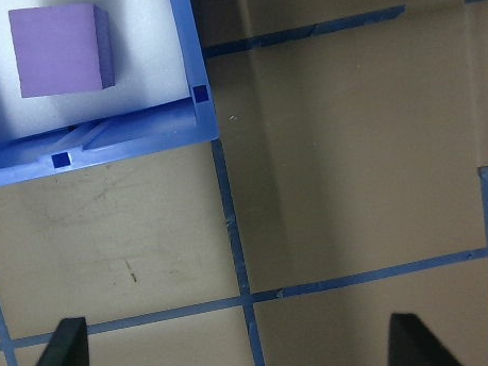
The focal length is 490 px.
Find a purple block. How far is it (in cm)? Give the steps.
Location: (62, 46)
Edge pixels: (57, 6), (66, 93)
Size in pixels = √((66 − 57)² + (93 − 6)²) = 87 px
Real size ≈ 5.8 cm
Depth = focal length × real size / size in pixels = 490 × 5.8 / 87 = 32.7 cm
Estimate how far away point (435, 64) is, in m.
0.430
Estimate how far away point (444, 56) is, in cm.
42.9
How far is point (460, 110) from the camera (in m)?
0.438
